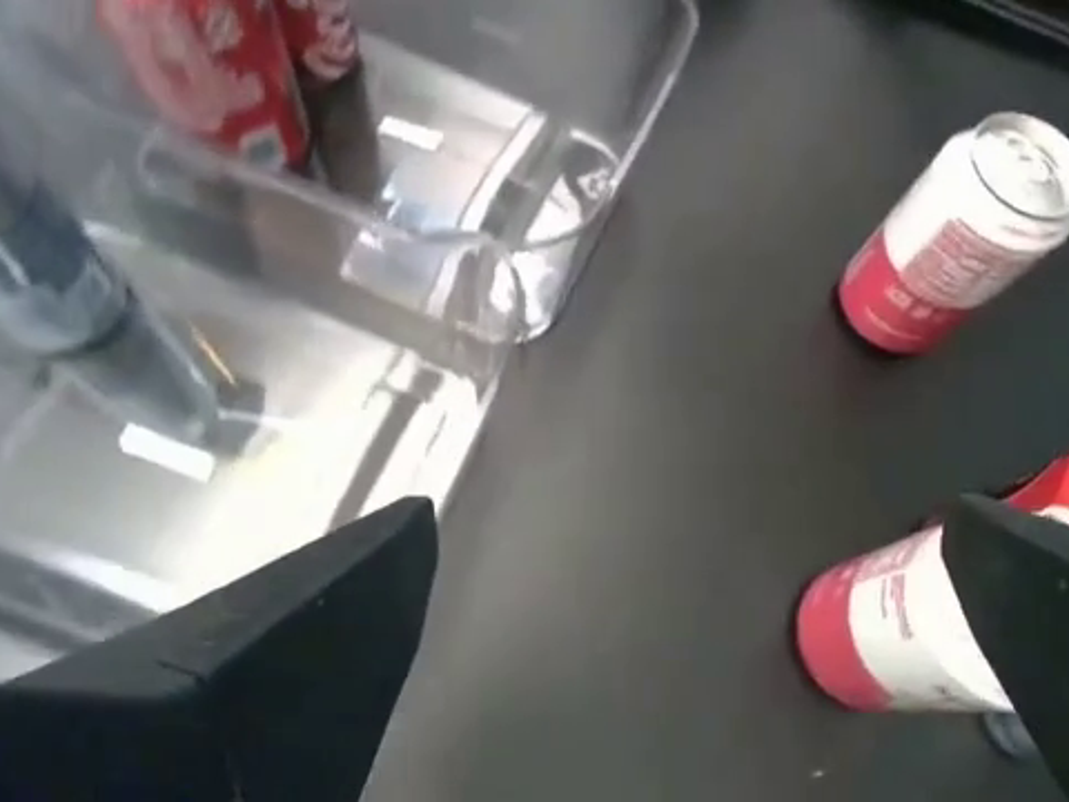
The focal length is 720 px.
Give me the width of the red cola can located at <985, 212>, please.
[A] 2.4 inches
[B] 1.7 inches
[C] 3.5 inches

A

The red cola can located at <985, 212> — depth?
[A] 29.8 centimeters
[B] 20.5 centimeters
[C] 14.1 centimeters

A

